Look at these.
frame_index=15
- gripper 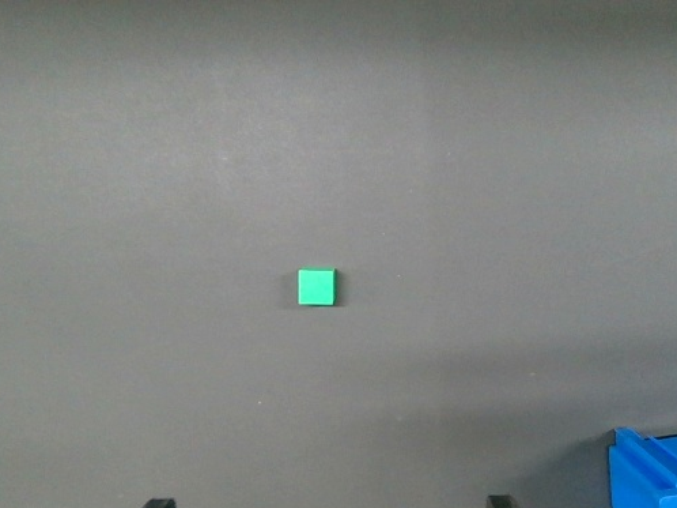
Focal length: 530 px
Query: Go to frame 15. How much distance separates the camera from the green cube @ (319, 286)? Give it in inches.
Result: 21.6 inches
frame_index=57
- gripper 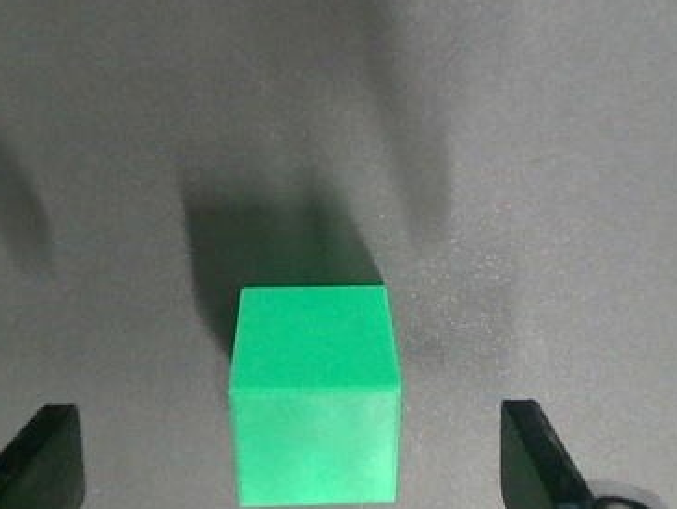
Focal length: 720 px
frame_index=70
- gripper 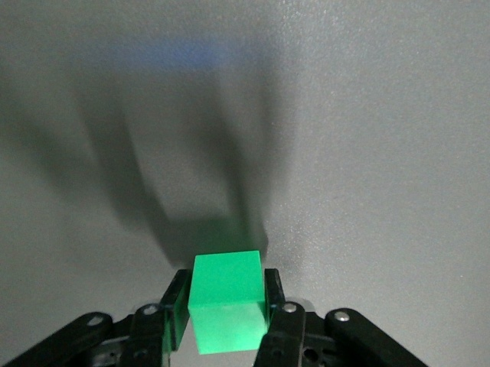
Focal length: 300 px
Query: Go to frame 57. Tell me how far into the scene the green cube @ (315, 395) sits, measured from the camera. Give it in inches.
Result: 5.6 inches
